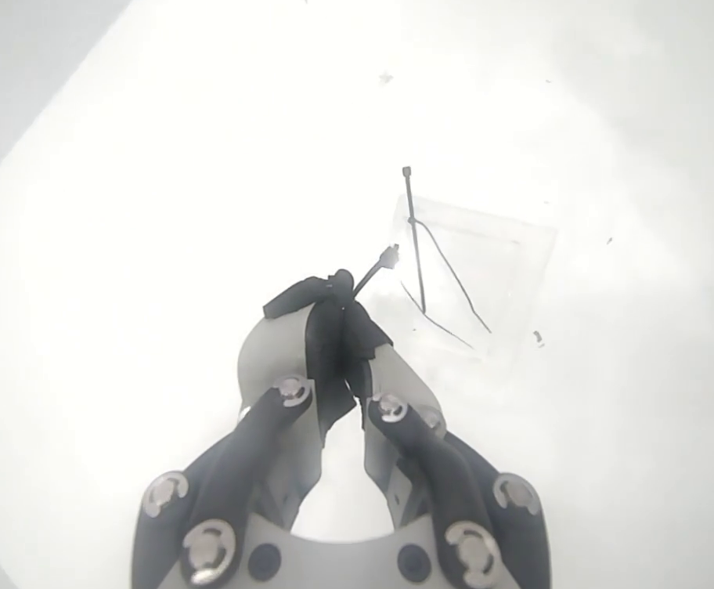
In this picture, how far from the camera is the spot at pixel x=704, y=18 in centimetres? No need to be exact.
24
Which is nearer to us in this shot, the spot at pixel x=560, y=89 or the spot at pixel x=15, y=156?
spot at pixel x=560, y=89
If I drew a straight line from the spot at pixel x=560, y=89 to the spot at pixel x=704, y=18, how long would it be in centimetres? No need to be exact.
9
